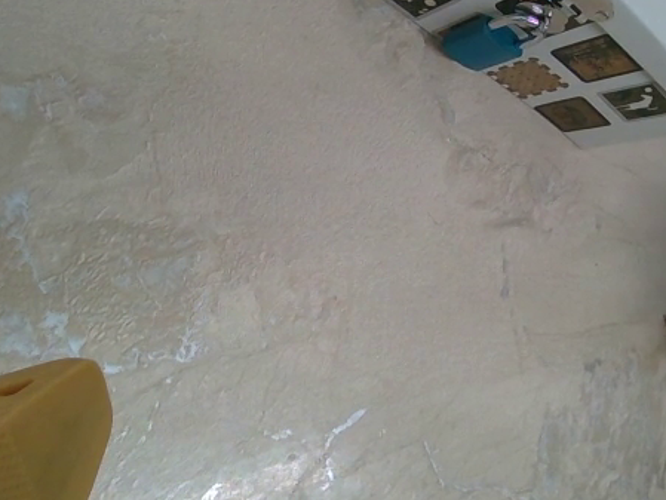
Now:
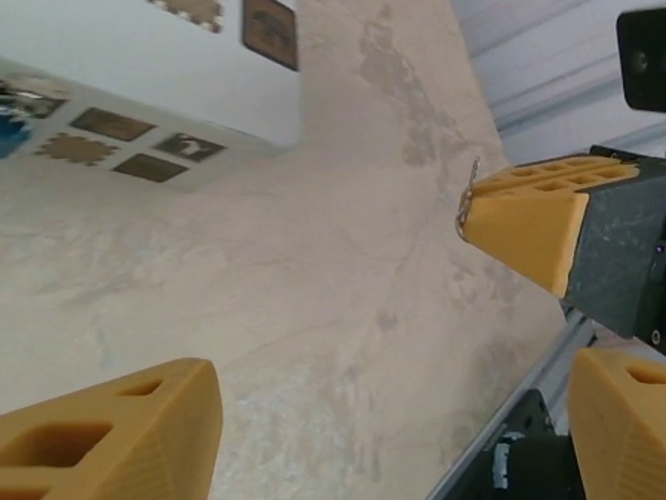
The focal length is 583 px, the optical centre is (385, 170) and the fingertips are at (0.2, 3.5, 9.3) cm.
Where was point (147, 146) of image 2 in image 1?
[598, 91]
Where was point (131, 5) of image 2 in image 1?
out of view
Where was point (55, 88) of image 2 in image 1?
[600, 8]
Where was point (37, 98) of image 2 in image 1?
[569, 15]
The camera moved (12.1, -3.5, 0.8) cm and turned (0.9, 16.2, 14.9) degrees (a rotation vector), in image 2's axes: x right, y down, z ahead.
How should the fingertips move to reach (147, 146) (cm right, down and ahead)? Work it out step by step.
Same point in image 1: (598, 91)
Lens distortion: small
With the camera's turn undone = (598, 91) rotated by (-0.9, -16.2, -14.9) degrees = (402, 76)
Shift in x = 402 − 147 = 255 px
Pixels from centre = 402 − 385 = 17 px
Depth = (focal length × move right − pixels from centre × move ahead) / shift = (583 × 12.1 − 17 × 0.8) / 255 = (7054.3 − 13.6) / 255 = 7040.7 / 255 = 27.6 cm
Right of the camera = (x − centre x) × depth / focal length = (147 − 385) × 27.6 / 583 = -11.3 cm
Down from the camera = (y − centre y) × depth / focal length = (146 − 170) × 27.6 / 583 = -1.1 cm
From the fingertips = (right, down, depth) − fingertips = (-11.3, -1.1, 27.6) − (0.2, 3.5, 9.3) = (-11.5, -4.6, 18.3) cm
Between the fingers? no
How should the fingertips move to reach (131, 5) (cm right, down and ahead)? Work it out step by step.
Same point in image 1: out of view, so can't triangulate
Depth by eye ≈ 23.6 cm
Right of the camera = (x − centre x) × depth / focal length = (131 − 385) × 23.6 / 583 = -10.3 cm
Down from the camera = (y − centre y) × depth / focal length = (5 − 170) × 23.6 / 583 = -6.7 cm
From the fingertips = (right, down, depth) − fingertips = (-10.3, -6.7, 23.6) − (0.2, 3.5, 9.3) = (-10.5, -10.2, 14.3) cm
Between the fingers? no
